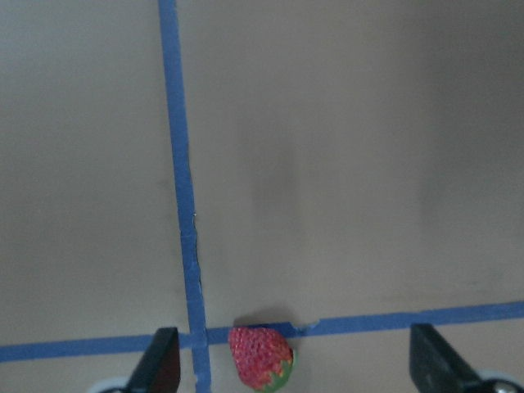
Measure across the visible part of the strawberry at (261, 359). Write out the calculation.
Actual span ~ 3.1 cm
Edge pixels: (234, 359), (293, 359)
Span in pixels = 293 - 234 = 59 px
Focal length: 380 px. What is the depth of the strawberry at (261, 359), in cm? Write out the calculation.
Depth = focal length * actual span / span in pixels = 380 * 3.1 / 59 = 20.0 cm
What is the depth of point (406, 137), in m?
0.212
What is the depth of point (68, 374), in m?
0.224
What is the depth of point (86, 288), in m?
0.221
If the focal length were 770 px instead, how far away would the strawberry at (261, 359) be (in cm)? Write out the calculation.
Depth = focal length * actual span / span in pixels = 770 * 3.1 / 59 = 40.5 cm
